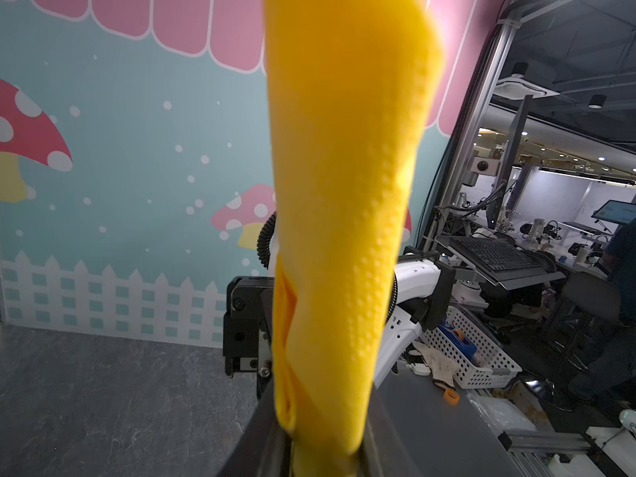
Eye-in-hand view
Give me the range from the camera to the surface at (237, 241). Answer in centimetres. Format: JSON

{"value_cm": 67}

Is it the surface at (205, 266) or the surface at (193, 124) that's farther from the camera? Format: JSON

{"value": "surface at (205, 266)"}

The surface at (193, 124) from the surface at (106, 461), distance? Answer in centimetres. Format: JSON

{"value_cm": 59}

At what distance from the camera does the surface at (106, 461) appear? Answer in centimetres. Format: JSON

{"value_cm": 45}

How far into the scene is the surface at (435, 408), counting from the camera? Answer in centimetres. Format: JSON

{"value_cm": 70}

